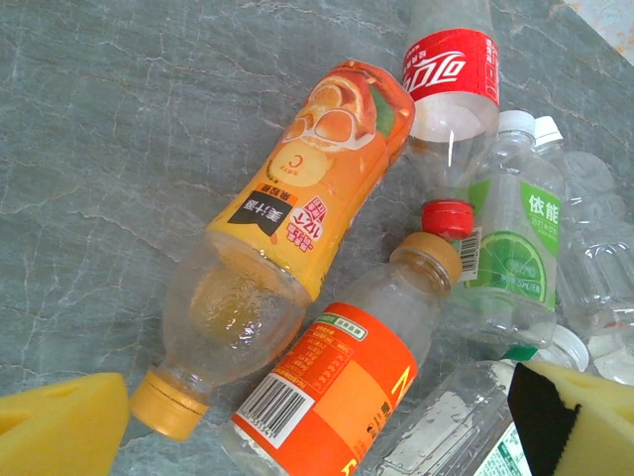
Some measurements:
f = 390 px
To get to the orange-labelled bottle @ (342, 398) in this view, which way must the red cola-label bottle @ (451, 64) slide, left or right? left
Considering the green-label bottle @ (510, 239) and the orange-juice bottle @ (298, 208), which is closer to the gripper's fingertip position? the orange-juice bottle
In the frame, which way do you look from the orange-juice bottle @ (298, 208) to find the orange-labelled bottle @ (342, 398): down or up? down
